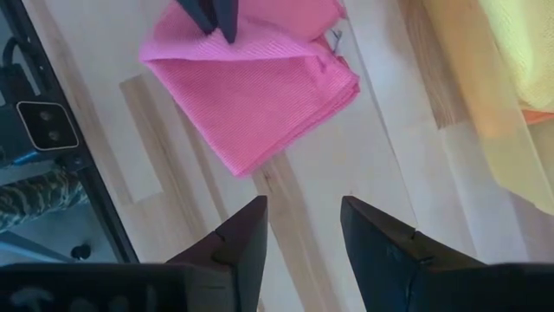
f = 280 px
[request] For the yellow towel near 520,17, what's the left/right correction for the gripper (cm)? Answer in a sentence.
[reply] It comes to 13.5cm right.
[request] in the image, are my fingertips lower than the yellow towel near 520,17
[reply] Yes.
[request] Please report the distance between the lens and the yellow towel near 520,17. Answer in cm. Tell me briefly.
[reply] 16.8cm.
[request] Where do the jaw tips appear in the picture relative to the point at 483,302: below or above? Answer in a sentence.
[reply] In the picture, the jaw tips are above the point at 483,302.
